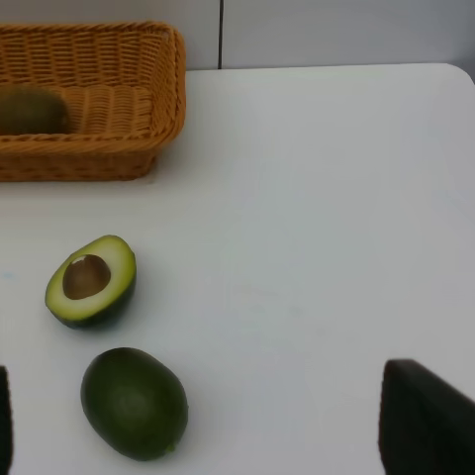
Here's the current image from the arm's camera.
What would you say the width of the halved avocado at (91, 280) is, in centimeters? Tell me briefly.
The estimated width of the halved avocado at (91, 280) is 7.5 cm.

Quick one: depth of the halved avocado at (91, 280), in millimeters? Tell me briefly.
The halved avocado at (91, 280) sits 431 mm from the camera.

